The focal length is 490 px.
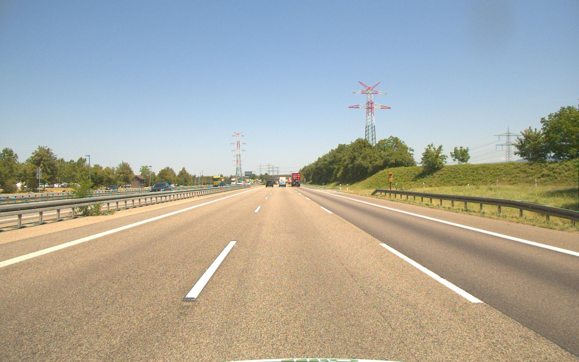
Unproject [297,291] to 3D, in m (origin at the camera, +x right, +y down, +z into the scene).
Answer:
(0.05, 1.50, 6.75)

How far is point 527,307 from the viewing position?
19.5 ft

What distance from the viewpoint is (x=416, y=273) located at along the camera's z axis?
8178mm

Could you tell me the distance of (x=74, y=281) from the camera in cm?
724

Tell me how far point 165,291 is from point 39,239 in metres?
7.35

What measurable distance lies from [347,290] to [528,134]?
236 feet

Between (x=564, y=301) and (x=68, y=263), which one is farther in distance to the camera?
(x=68, y=263)

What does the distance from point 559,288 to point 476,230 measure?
27.8 ft

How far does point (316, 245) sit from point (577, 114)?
1581cm

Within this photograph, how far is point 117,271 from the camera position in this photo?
813cm

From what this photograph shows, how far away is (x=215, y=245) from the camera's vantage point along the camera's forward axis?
11.5m

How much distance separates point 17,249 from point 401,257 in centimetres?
823

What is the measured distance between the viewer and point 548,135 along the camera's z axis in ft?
218

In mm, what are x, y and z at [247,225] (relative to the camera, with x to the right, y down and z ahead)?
(-1632, 1564, 16924)

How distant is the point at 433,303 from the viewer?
6211mm

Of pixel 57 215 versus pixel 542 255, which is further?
pixel 57 215

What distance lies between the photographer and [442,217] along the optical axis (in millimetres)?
20880

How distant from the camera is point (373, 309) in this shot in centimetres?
587

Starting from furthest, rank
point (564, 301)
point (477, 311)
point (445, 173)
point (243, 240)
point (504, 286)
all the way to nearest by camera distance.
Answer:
1. point (445, 173)
2. point (243, 240)
3. point (504, 286)
4. point (564, 301)
5. point (477, 311)

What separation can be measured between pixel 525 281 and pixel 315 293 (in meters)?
3.44

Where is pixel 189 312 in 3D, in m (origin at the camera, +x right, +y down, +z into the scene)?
(-1.22, 1.50, 5.66)

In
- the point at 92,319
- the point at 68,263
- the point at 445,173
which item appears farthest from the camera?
the point at 445,173

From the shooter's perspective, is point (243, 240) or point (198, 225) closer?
point (243, 240)
